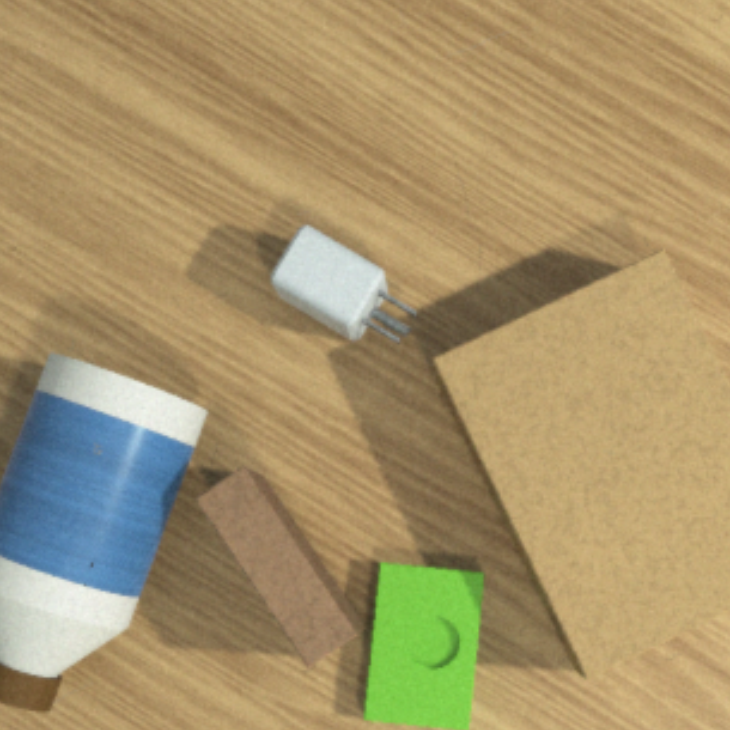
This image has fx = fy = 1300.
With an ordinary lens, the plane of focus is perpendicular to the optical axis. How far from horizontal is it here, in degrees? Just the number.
10
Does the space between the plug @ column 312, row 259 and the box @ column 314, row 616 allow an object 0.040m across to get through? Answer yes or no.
yes
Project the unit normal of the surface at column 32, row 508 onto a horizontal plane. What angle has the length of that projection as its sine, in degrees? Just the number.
17
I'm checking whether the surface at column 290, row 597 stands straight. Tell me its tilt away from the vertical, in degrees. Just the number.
90
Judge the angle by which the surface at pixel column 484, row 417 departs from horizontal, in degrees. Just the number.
0
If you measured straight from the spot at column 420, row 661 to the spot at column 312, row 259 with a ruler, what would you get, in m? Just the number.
0.164
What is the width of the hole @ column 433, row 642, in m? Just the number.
0.021
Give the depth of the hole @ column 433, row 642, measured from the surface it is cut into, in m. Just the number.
0.004
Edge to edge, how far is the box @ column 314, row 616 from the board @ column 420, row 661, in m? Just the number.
0.003
